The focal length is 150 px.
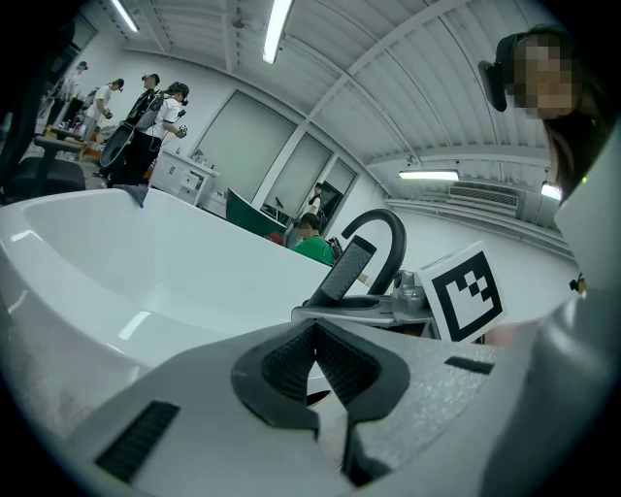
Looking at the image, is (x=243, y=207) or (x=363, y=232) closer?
(x=243, y=207)

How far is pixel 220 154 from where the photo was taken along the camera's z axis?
2.355 metres

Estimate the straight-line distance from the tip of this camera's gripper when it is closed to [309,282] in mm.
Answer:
864

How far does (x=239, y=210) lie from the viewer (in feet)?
6.997

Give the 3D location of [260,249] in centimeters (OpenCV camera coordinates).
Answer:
(-28.0, 1.1, 77.2)

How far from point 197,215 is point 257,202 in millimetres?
2420

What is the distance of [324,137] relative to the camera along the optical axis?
2.859 metres

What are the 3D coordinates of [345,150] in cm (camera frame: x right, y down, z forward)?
(81.7, -233.8, 310.8)

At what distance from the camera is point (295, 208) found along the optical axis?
3250 mm

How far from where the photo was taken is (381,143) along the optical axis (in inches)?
93.41

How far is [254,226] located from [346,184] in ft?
8.360

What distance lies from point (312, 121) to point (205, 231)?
10.515 feet

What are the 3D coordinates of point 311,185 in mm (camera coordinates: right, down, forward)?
(0, -1434, 3230)

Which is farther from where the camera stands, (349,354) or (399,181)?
(399,181)

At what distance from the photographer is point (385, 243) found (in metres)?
3.862

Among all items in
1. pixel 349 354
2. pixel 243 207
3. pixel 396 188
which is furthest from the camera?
pixel 396 188

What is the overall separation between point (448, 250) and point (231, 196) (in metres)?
4.275

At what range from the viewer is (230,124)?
220.6cm

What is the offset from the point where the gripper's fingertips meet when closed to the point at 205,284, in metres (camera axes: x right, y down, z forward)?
(-0.526, 0.127, 0.500)

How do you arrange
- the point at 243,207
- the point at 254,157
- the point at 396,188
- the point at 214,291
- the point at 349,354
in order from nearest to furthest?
the point at 349,354 → the point at 214,291 → the point at 243,207 → the point at 254,157 → the point at 396,188

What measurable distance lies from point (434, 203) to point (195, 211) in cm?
393.8

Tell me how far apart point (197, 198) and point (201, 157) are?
0.863 meters

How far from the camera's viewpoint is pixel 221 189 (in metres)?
2.593

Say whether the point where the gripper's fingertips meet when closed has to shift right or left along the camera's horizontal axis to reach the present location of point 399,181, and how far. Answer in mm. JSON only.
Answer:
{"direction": "right", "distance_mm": 2175}

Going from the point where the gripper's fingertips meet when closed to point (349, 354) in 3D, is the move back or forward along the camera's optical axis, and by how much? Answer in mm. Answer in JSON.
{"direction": "back", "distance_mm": 29}

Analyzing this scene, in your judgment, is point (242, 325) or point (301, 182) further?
point (301, 182)

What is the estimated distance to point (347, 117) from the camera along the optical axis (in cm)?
218.6
